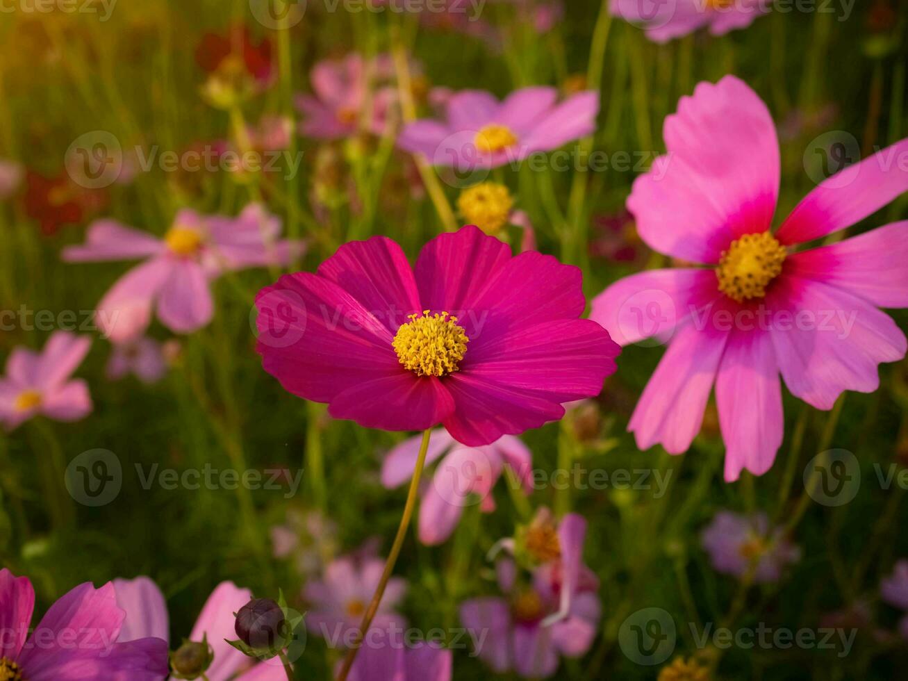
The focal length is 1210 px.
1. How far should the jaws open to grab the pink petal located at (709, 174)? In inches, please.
1.0 in
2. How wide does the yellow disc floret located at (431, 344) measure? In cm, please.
1.4 cm
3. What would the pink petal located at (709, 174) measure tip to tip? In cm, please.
3.9 cm
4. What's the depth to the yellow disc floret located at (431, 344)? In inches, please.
9.1 in
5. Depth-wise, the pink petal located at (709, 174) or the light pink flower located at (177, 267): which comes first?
The pink petal
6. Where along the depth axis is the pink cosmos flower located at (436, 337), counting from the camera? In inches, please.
9.1 in
